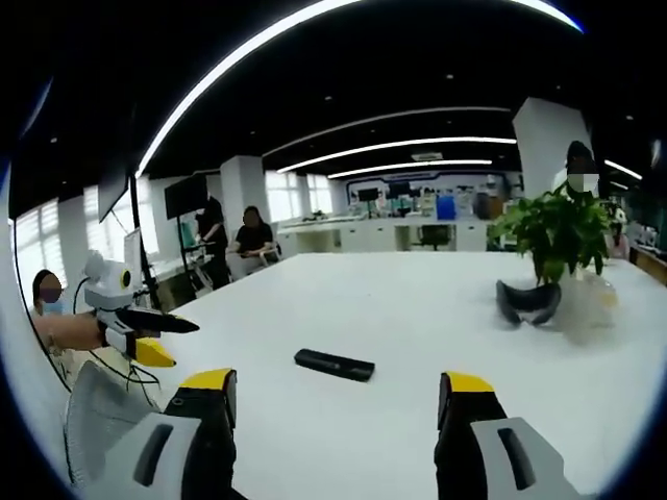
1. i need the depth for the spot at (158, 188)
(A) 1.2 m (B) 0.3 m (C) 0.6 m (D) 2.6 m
D
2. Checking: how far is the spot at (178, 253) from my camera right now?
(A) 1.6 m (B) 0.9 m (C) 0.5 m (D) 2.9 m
D
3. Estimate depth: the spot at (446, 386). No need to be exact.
0.1 m
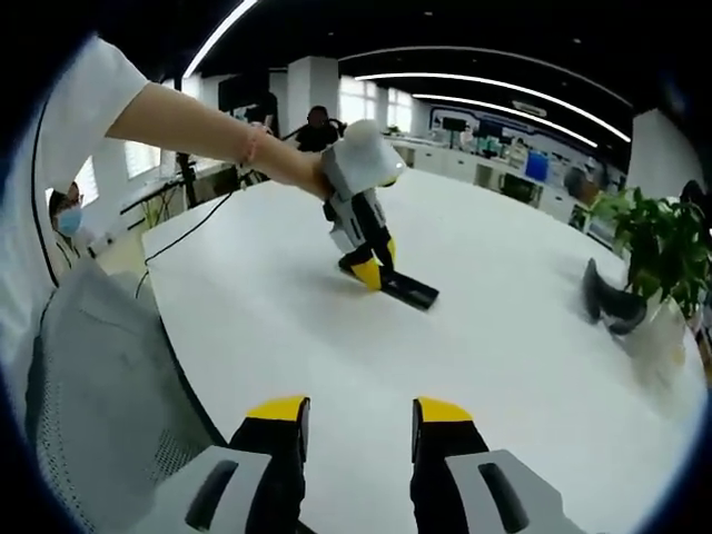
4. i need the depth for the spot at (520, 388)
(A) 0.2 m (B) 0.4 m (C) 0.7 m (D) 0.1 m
A
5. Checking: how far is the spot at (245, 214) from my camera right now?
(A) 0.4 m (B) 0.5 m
B
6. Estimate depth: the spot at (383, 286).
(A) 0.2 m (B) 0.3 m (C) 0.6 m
B
